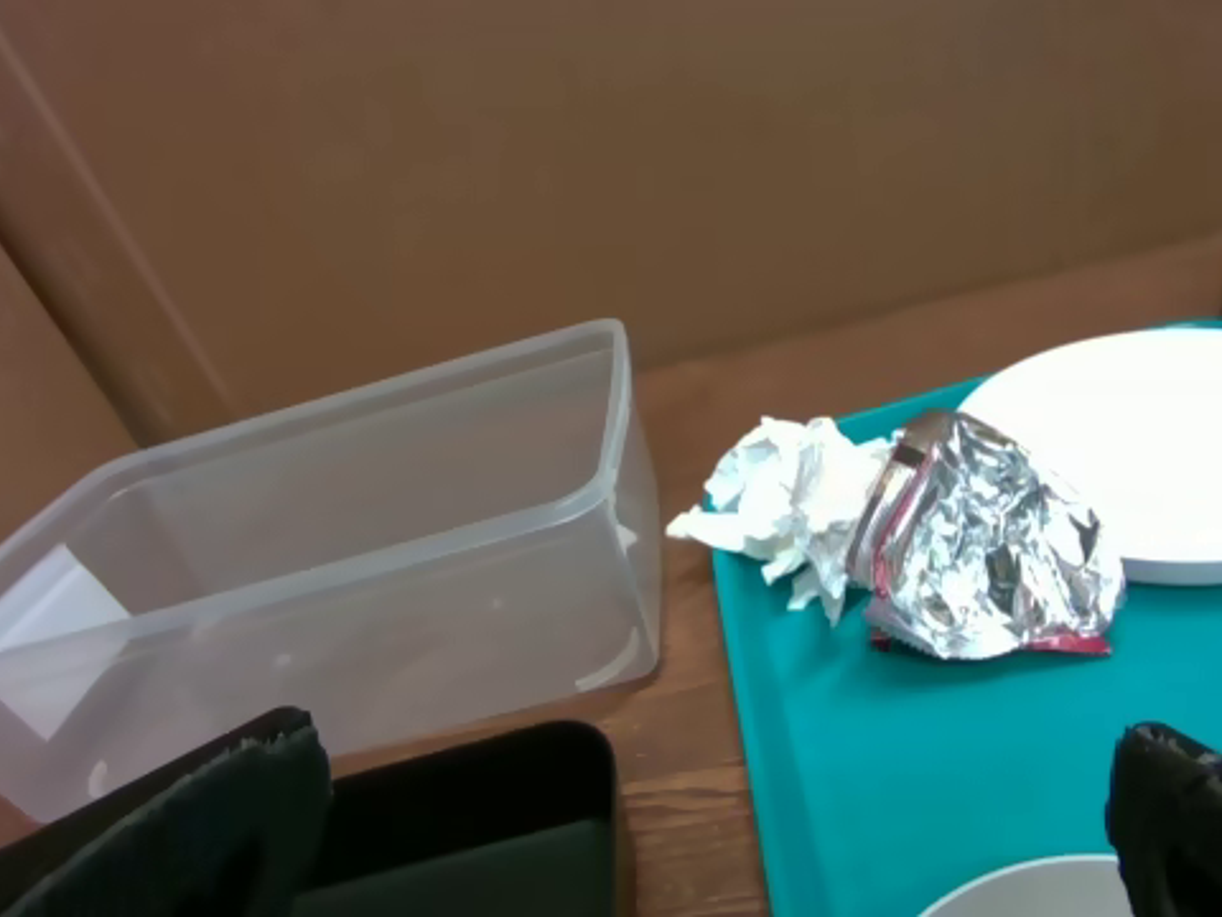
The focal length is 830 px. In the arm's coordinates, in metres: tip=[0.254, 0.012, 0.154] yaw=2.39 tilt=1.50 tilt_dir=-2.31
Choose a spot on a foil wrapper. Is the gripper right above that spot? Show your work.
Foil wrapper: at (986, 551)
Where the gripper would land: below the picture
Gap right in the picture ≈ 0.069 m
Gap up in the picture ≈ 0.178 m
Picture right, in the arm's axes = (cos(yaw), sin(yaw)) = (cos(2.39), sin(2.39)) = (-0.731, 0.683)
Picture up, in the arm's axes = (-sin(yaw), cos(yaw)) = (-0.683, -0.731)
Move = gap right · picture right + gap up · picture up = 0.069 · (-0.731, 0.683) + 0.178 · (-0.683, -0.731) = (-0.172, -0.083) m
New position = tip + move = (0.254, 0.012) + (-0.172, -0.083) = (0.082, -0.071) m
Distance to move = √((-0.172)² + (-0.083)²) = 0.191 m
Lined up (within 0.02 m)? 0.191 ≥ 0.02, so no
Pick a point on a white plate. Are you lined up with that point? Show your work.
White plate: at (1202, 447)
Where the gripper would land: below the picture
Gap right in the picture ≈ 0.185 m
Gap up in the picture ≈ 0.256 m
Picture right, in the arm's axes = (cos(yaw), sin(yaw)) = (cos(2.39), sin(2.39)) = (-0.731, 0.683)
Picture up, in the arm's axes = (-sin(yaw), cos(yaw)) = (-0.683, -0.731)
Move = gap right · picture right + gap up · picture up = 0.185 · (-0.731, 0.683) + 0.256 · (-0.683, -0.731) = (-0.310, -0.061) m
New position = tip + move = (0.254, 0.012) + (-0.310, -0.061) = (-0.056, -0.049) m
Distance to move = √((-0.310)² + (-0.061)²) = 0.316 m
Lined up (within 0.02 m)? 0.316 ≥ 0.02, so no
